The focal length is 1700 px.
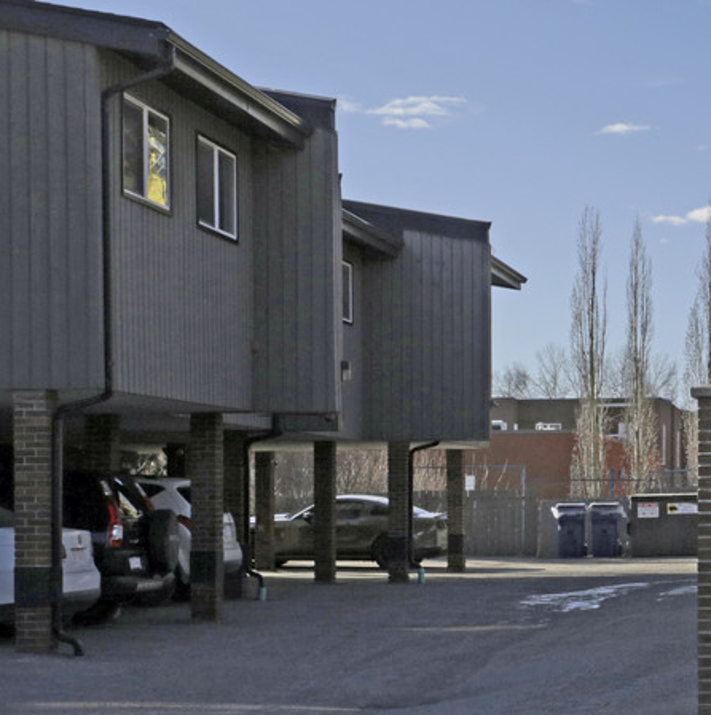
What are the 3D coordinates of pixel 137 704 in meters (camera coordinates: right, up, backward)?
(-1.70, -2.71, -13.40)

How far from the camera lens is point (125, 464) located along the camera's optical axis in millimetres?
35896

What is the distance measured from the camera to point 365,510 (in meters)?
35.7

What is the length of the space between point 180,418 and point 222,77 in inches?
234

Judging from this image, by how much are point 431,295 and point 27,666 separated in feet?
53.0

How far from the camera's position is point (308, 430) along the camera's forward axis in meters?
24.7

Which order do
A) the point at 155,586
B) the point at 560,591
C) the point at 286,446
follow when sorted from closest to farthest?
the point at 155,586
the point at 560,591
the point at 286,446

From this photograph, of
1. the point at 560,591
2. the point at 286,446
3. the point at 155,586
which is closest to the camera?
the point at 155,586

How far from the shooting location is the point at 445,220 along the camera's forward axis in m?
30.9

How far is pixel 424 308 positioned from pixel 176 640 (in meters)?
13.3

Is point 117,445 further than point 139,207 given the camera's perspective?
Yes

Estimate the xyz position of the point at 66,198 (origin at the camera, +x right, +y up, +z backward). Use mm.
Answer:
(-2872, 1583, -16981)

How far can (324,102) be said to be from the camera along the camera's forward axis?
73.3 feet

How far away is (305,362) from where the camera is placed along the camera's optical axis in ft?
72.7

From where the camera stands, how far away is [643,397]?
58943 millimetres

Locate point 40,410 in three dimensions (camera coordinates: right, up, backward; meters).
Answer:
(-3.11, -0.52, -16.96)

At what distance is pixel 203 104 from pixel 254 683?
798 centimetres

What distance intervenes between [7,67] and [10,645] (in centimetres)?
582

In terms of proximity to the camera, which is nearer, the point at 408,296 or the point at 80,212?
the point at 80,212

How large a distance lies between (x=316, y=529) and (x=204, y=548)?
8.94 meters

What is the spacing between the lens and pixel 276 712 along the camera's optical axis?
12993mm

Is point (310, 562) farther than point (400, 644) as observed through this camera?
Yes

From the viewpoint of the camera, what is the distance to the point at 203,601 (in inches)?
820
